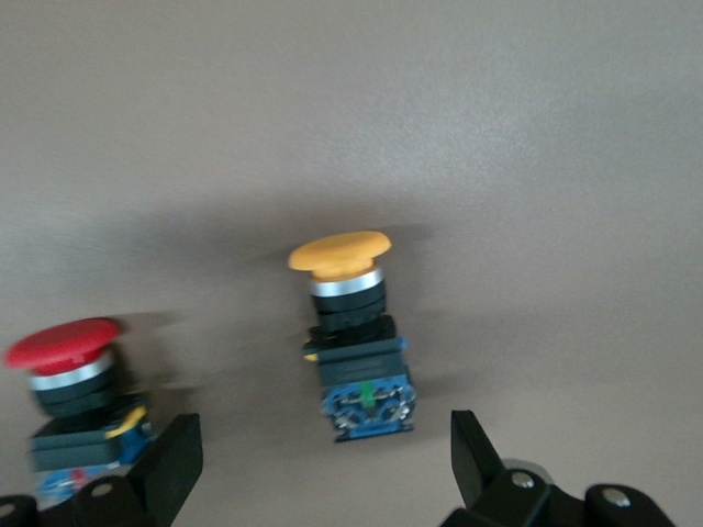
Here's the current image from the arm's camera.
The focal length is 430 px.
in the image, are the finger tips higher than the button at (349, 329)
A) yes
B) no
B
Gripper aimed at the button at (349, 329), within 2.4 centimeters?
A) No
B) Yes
A
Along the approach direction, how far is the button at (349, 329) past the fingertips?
0.009 meters
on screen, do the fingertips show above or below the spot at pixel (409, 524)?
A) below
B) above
B
